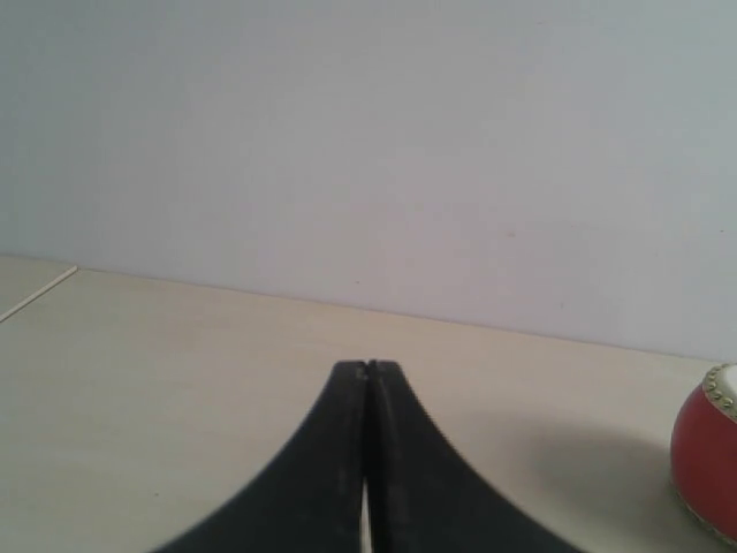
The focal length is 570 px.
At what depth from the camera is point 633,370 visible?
2.154ft

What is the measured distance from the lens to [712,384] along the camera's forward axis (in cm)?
43.6

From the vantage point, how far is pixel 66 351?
0.541 m

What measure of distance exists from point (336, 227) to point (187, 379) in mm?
254

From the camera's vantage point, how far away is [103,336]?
1.885ft

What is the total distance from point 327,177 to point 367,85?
114 mm

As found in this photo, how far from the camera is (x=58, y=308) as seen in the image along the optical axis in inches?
24.39

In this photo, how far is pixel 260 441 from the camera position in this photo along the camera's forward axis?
1.484 feet

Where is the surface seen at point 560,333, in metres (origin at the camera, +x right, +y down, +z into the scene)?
(0.243, 0.104, 0.714)

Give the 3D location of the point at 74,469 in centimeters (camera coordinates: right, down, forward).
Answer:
(-20.5, 15.3, 40.2)

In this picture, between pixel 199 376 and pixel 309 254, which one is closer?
pixel 199 376

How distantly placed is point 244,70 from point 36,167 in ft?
0.932

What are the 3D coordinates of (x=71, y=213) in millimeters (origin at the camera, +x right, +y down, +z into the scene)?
(-361, -46, 702)

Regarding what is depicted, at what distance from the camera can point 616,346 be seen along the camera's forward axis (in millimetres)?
712

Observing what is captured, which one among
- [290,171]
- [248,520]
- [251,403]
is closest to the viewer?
[248,520]

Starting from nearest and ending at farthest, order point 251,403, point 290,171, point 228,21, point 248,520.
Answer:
point 248,520, point 251,403, point 228,21, point 290,171

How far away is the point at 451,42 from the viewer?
0.604 metres

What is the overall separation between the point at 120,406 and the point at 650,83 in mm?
604

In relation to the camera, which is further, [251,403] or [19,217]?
[19,217]

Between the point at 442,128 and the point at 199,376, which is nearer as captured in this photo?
the point at 199,376

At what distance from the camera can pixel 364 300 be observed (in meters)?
0.717

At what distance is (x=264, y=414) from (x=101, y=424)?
12.6 cm

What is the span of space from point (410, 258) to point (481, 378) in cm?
17.3
